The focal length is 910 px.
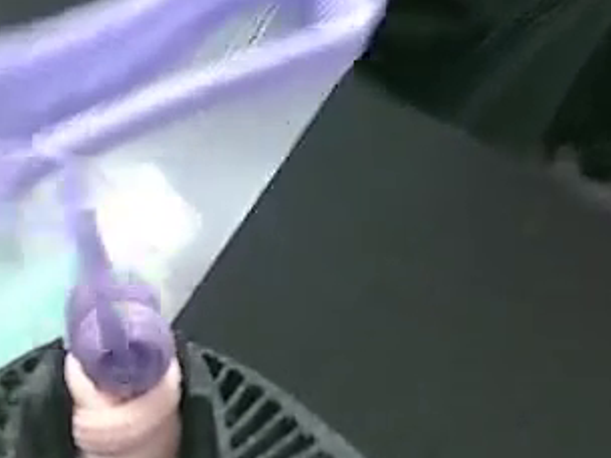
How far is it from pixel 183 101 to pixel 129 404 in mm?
51

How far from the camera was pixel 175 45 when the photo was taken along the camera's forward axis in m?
0.152

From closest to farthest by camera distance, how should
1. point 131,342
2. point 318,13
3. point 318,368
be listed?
point 131,342, point 318,13, point 318,368

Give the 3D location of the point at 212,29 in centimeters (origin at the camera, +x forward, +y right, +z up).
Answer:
(15.9, -1.6, 3.5)

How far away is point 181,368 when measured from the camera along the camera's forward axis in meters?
0.130

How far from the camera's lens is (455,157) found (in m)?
0.469

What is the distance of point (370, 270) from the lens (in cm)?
40.4

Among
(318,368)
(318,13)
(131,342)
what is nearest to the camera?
(131,342)

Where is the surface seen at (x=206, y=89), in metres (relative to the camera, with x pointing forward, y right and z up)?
(0.149, -0.016, 0.023)

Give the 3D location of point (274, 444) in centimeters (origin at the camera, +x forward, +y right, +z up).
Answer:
(11.0, -0.4, -2.6)

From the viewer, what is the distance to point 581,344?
401mm

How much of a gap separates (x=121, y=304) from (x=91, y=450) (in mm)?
21

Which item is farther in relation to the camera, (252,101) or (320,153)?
(320,153)

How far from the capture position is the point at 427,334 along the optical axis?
0.386 metres

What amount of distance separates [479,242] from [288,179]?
9.1cm

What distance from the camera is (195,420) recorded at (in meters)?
0.122

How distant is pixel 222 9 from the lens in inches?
6.25

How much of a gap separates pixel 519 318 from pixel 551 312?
0.65 inches

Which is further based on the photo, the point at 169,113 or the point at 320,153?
the point at 320,153

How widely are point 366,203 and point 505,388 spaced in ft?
0.346

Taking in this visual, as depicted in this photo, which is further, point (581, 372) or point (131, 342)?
point (581, 372)

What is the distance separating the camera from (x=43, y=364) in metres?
0.119

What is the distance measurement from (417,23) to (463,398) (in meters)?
0.443
